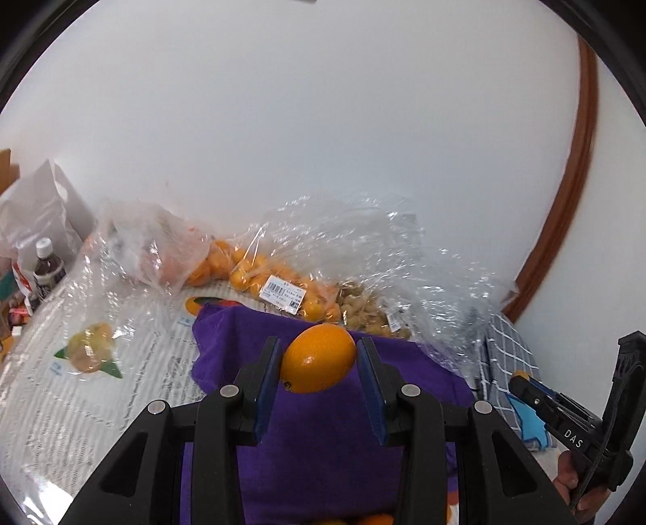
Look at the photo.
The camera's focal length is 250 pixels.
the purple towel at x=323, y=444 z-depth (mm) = 196
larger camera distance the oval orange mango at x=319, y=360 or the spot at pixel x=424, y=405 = oval orange mango at x=319, y=360
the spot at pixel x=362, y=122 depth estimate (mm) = 337
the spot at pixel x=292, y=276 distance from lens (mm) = 360
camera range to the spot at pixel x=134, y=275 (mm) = 217
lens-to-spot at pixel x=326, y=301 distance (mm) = 353
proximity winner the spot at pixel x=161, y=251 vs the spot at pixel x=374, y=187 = spot at pixel x=161, y=251
